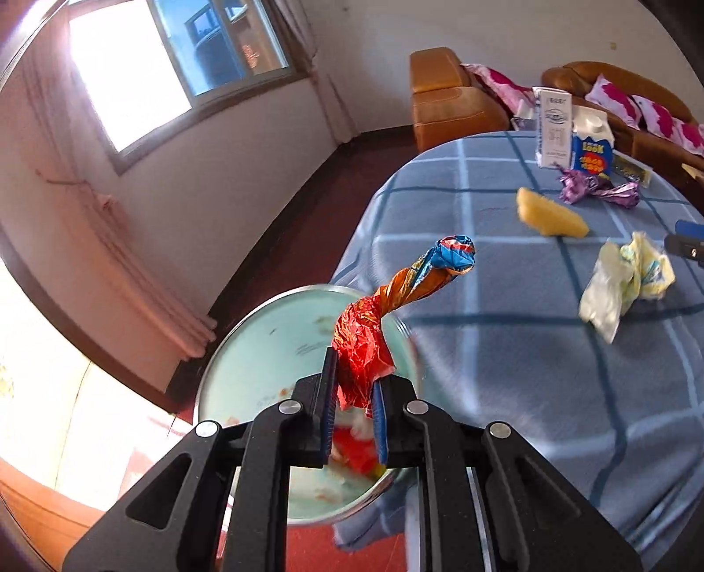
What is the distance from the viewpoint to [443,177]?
0.35 metres

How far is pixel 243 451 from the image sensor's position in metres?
0.06

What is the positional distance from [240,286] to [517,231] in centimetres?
134.6

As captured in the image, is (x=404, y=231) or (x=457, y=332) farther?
(x=404, y=231)

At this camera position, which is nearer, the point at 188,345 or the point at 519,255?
the point at 519,255

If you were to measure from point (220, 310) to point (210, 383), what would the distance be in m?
1.09

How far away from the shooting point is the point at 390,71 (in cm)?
185.9

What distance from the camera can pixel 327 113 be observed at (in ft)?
6.84

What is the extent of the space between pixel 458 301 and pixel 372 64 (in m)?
2.62

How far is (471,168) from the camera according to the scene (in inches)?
13.98

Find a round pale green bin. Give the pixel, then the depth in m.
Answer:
[263, 352], 0.303 m

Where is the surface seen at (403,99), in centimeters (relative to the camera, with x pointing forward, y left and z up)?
(206.0, -48.0, 178.0)

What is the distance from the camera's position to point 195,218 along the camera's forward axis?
107.2 cm

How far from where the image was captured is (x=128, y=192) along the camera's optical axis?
735 mm

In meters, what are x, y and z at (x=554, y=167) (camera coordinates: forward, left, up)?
(0.309, -0.321, 0.194)

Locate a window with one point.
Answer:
(175,57)

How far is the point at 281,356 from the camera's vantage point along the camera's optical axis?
32.2 centimetres

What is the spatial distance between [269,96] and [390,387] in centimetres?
198.3

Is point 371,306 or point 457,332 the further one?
point 457,332
